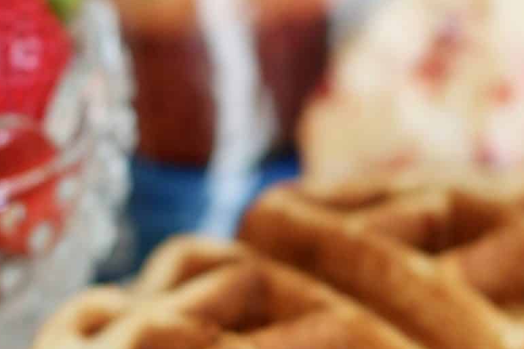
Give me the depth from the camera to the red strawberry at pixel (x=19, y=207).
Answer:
about 22.0 inches
